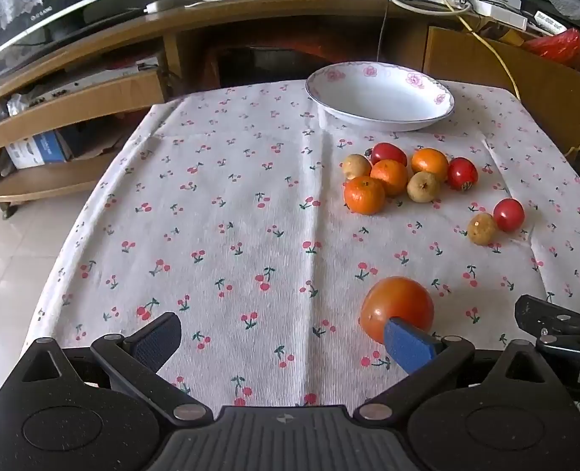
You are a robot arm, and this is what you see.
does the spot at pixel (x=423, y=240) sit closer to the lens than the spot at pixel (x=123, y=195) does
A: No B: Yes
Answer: B: Yes
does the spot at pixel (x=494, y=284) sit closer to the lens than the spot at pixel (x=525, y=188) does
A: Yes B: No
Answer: A: Yes
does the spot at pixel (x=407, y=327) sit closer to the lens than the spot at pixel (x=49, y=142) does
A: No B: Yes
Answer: B: Yes
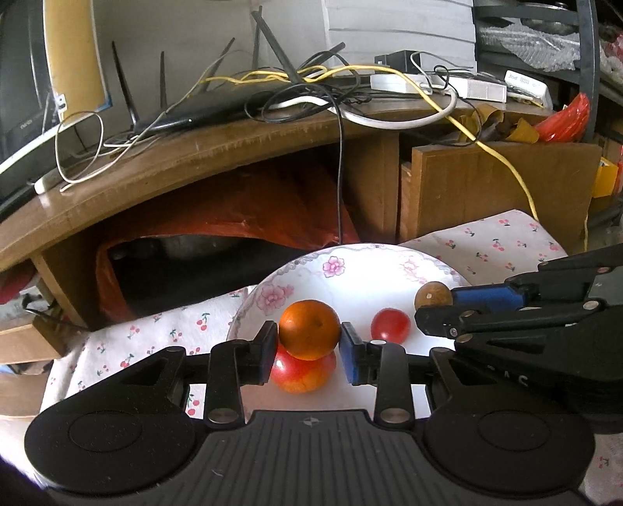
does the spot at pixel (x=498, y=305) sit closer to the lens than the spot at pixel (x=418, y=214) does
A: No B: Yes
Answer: B: Yes
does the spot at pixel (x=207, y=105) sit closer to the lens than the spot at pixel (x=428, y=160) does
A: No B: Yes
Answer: A: No
